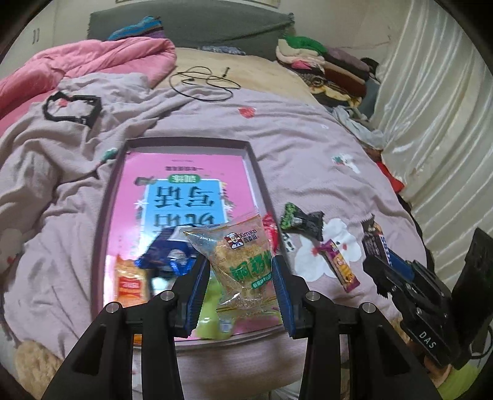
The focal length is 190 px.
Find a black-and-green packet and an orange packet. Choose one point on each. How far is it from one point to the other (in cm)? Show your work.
Black-and-green packet: pixel (303, 220), depth: about 26.0 cm
Orange packet: pixel (129, 285), depth: about 15.5 cm
Gap in the image plane: about 20.9 cm
Depth gap = 26.0 - 15.5 = 10.5 cm
Straight-line distance = sqrt(gap in the image plane^2 + depth gap^2) = sqrt(20.9^2 + 10.5^2) = 23.4 cm
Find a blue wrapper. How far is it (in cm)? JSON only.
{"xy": [167, 254], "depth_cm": 16.6}
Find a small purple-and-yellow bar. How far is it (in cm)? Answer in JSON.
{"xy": [340, 266], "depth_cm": 24.8}
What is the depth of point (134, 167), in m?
0.267
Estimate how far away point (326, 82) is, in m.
1.280
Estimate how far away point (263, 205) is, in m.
0.277
